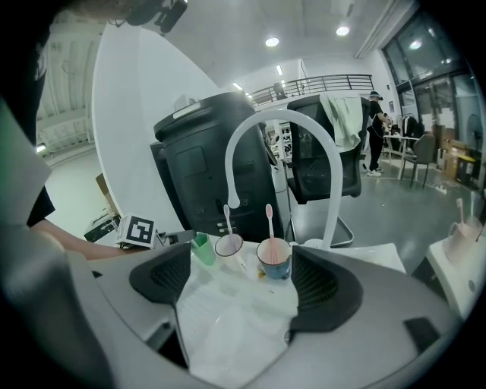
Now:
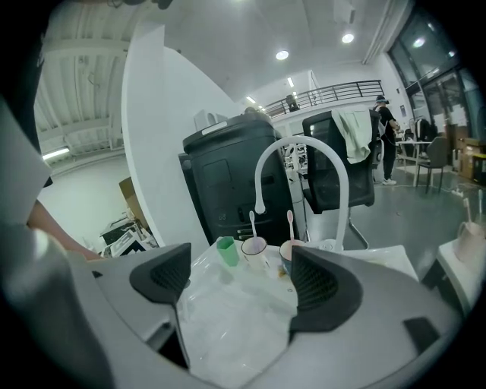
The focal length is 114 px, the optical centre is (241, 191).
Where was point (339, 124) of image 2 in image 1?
[327, 110]
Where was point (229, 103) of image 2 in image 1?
[213, 89]
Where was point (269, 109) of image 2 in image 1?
[255, 96]
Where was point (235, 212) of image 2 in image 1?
[213, 204]
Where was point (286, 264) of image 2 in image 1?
[264, 266]
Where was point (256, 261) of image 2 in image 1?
[232, 262]
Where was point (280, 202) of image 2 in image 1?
[262, 192]
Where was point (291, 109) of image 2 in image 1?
[278, 97]
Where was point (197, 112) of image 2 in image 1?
[178, 98]
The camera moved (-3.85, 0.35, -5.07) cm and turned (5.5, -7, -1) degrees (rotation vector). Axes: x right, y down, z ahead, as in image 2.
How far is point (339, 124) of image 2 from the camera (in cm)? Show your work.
Match in image 1: (327, 110)
Lens distortion: too large to triangulate
Depth ≈ 41.5 cm
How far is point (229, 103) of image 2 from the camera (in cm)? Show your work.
Match in image 1: (213, 89)
Lens distortion: too large to triangulate
Depth ≈ 263.7 cm
